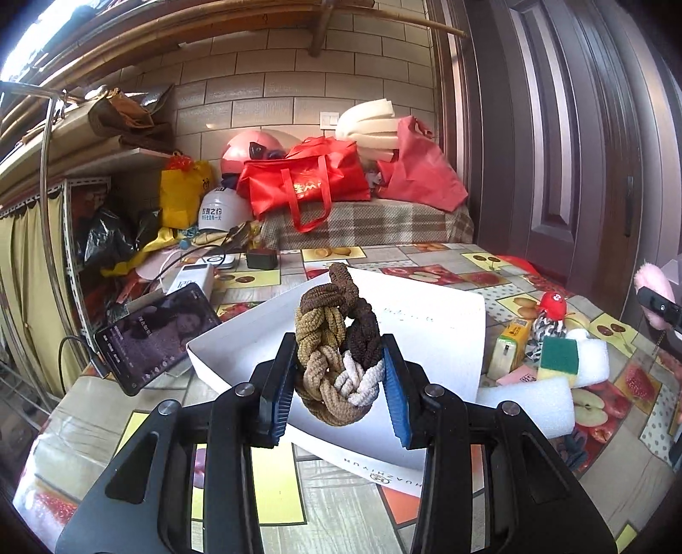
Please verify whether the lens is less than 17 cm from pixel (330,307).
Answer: Yep.
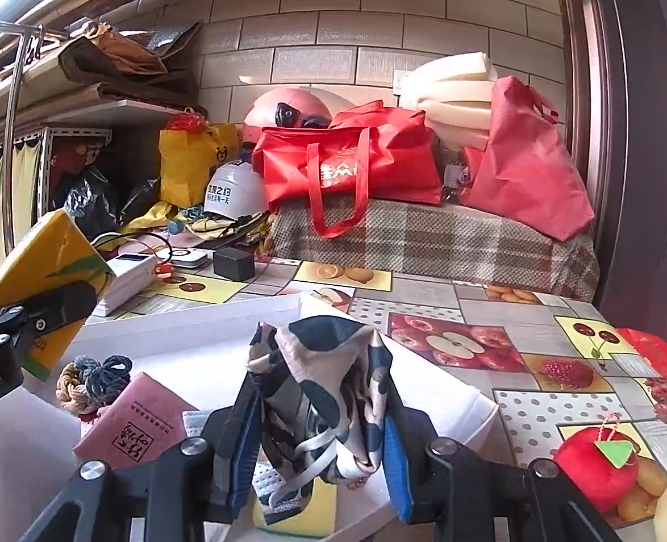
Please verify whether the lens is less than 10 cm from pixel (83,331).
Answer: Nope.
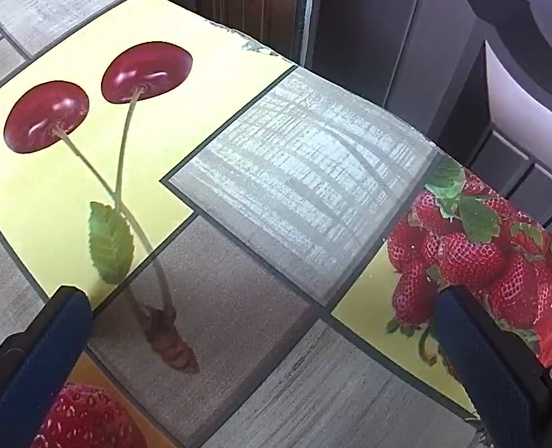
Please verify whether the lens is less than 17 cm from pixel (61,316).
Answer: Yep.
